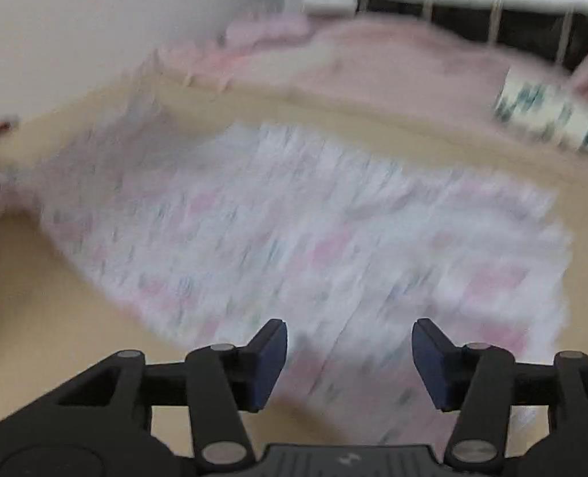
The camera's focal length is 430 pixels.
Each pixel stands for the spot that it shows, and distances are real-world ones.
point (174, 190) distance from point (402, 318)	21.4 centimeters
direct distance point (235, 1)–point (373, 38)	34.2 centimeters
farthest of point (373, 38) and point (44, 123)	point (373, 38)
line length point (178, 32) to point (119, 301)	66.1 centimeters
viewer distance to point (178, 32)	73.2 centimeters
